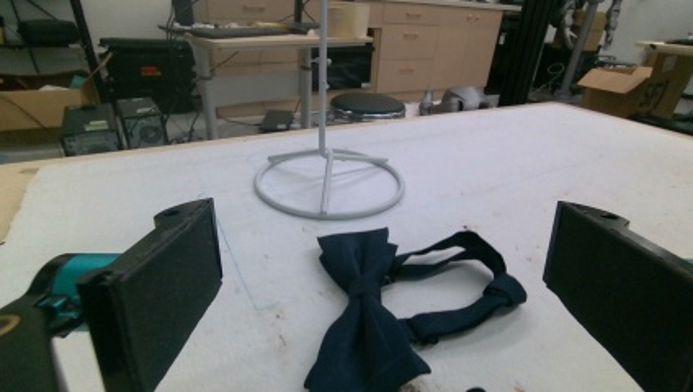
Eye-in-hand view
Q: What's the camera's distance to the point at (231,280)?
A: Roughly 21.2 cm.
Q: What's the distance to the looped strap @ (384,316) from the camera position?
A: Roughly 16.7 cm.
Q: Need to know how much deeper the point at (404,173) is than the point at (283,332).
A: Roughly 17.7 cm.
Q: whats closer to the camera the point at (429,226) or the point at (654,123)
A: The point at (429,226).
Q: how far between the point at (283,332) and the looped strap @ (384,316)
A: Roughly 5.4 cm.
